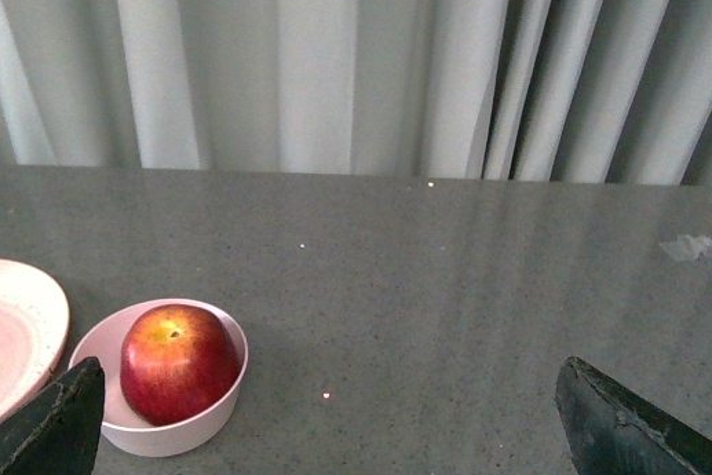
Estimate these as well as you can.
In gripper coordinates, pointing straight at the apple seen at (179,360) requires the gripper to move down.
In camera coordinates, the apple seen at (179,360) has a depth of 13.4 inches.
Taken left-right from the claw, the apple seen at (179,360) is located 2.9 inches left.
